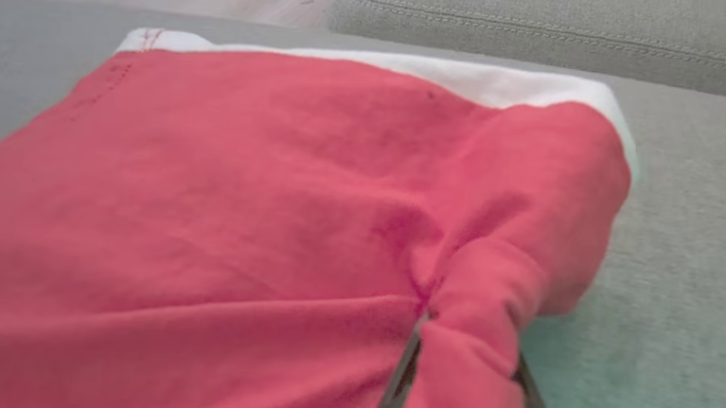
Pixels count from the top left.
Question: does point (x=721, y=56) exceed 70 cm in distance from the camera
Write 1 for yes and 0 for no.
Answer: 0

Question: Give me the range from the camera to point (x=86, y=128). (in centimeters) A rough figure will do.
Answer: 15

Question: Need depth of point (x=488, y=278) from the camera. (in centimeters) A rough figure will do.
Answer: 8

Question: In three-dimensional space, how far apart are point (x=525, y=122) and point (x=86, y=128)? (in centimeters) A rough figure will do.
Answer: 12

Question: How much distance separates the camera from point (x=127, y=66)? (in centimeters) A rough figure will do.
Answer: 18

